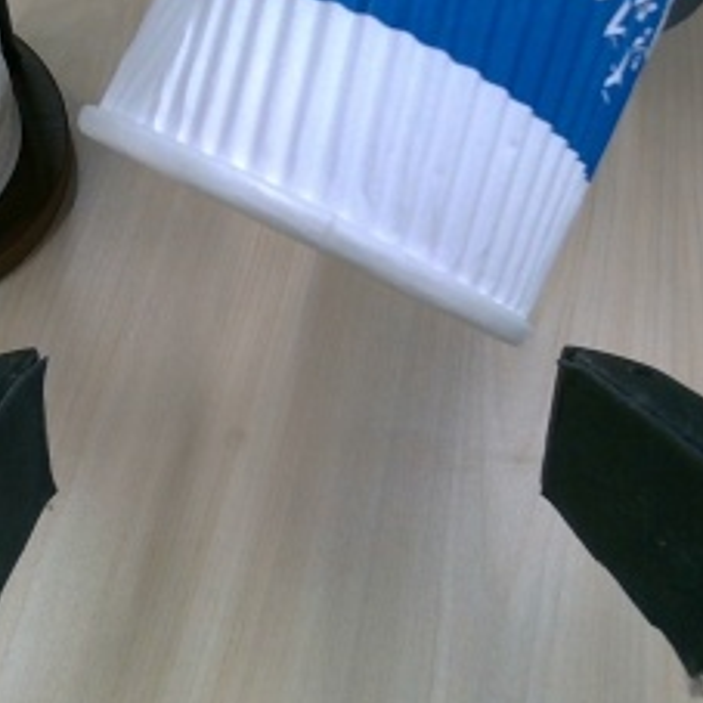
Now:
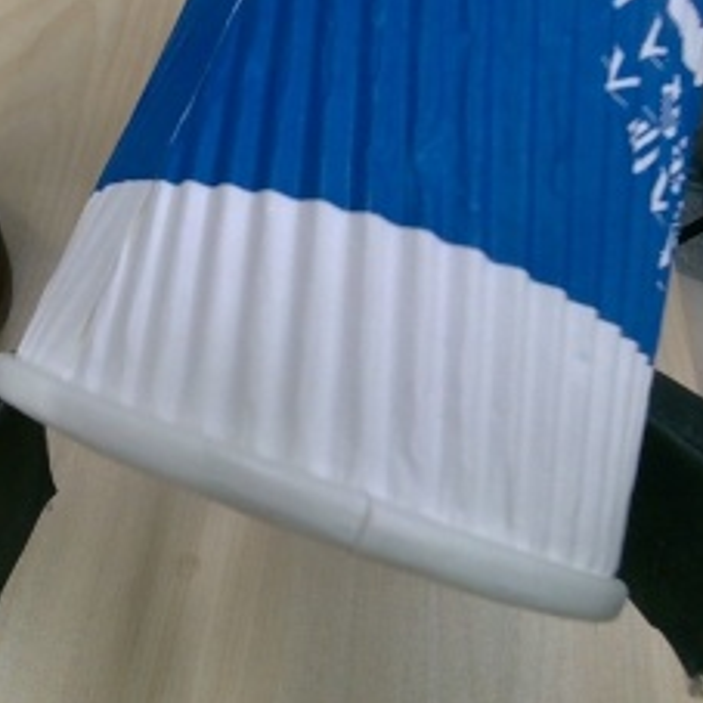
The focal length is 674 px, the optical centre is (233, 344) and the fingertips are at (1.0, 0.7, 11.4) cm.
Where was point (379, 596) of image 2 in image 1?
[404, 495]
